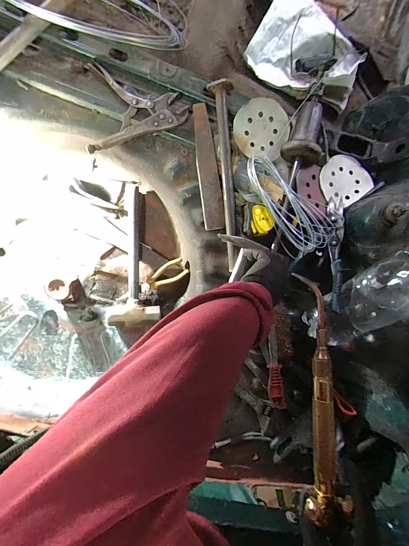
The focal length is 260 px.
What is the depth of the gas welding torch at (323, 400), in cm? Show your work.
Edges: (315, 283), (328, 529)
Real span across the view ≈ 34.6 cm
Span in the image = √((328 − 315)² + (529 − 283)²) = 246 px
Distance from the camera = focal length × real span / span in the image = 260 × 34.6 / 246 = 36.6 cm
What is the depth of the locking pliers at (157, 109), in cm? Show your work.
Edges: (88, 63), (186, 120)
Real span across the view ≈ 22.7 cm
Span in the image = √((186 − 88)² + (120 − 63)²) = 113 px
Distance from the camera = focal length × real span / span in the image = 260 × 22.7 / 113 = 52.2 cm
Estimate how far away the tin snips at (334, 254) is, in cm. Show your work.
Edges: (335, 200), (337, 312)
Real span across the view ≈ 22.2 cm
Span in the image = √((337 − 335)² + (312 − 200)²) = 112 px
Distance from the camera = focal length × real span / span in the image = 260 × 22.2 / 112 = 51.5 cm
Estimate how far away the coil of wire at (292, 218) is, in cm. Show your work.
Edges: (247, 161), (325, 247)
Real span across the view ≈ 23.2 cm
Span in the image = √((325 − 247)² + (247 − 161)²) = 116 px
Distance from the camera = focal length × real span / span in the image = 260 × 23.2 / 116 = 52.0 cm
